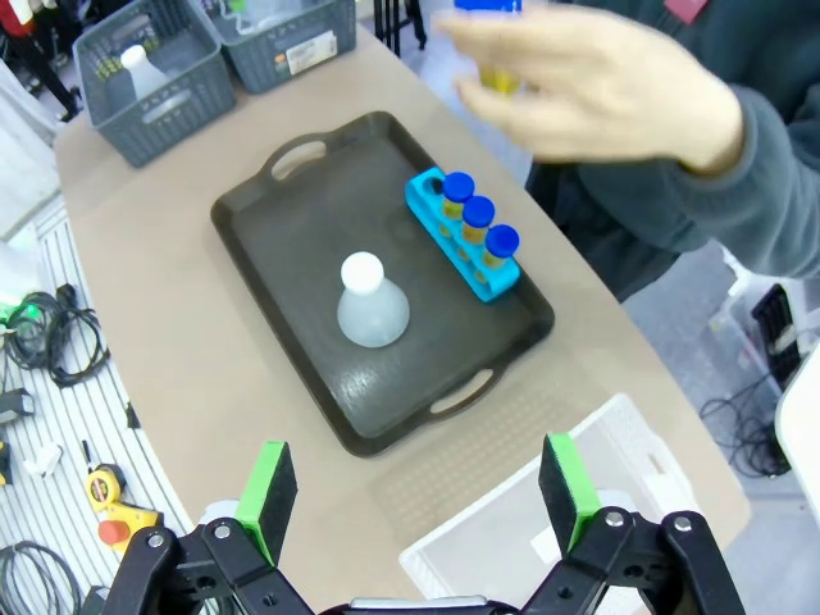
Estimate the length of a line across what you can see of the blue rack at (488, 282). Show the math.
Real size ≈ 17.4 cm
Edge pixels: (417, 176), (505, 291)
Size in the image = √((505 − 417)² + (291 − 176)²) = 145 px
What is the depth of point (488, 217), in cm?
46.7
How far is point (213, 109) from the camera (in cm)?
62.8
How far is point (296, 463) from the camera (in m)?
0.506
